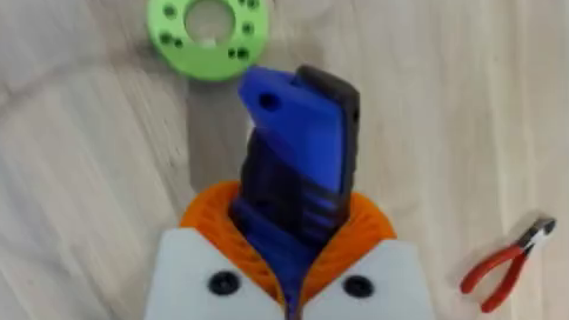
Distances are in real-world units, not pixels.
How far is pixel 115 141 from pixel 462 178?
34.1 cm

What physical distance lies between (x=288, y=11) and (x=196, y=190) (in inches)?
6.65

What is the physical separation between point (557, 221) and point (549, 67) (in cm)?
18.7

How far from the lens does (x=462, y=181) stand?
453 millimetres

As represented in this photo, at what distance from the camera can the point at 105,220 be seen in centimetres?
35.8

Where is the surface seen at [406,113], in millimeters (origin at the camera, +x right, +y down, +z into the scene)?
(116, -44, 412)

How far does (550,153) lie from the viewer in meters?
0.477

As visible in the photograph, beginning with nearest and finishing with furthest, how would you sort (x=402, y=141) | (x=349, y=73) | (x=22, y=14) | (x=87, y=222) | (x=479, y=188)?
(x=22, y=14)
(x=87, y=222)
(x=349, y=73)
(x=402, y=141)
(x=479, y=188)

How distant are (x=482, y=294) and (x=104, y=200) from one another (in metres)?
0.434

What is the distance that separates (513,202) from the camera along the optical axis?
1.579 feet

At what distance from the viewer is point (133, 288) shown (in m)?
0.381

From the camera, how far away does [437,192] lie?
44.8 cm

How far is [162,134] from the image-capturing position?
1.157 ft

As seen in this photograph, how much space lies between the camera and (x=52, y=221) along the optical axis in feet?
1.136

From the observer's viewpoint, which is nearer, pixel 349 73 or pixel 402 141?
pixel 349 73

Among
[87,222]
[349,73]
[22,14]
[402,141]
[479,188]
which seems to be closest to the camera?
[22,14]

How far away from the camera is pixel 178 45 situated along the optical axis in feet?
1.065

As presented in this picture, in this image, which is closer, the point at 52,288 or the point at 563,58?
the point at 52,288

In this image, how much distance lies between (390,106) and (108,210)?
267 millimetres

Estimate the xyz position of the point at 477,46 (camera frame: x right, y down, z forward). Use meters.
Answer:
(0.185, -0.108, 0.416)

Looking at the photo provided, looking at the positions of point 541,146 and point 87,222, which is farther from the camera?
point 541,146

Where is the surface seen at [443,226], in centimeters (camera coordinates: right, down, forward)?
(17.1, 7.2, 46.2)

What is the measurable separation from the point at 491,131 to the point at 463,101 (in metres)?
0.050
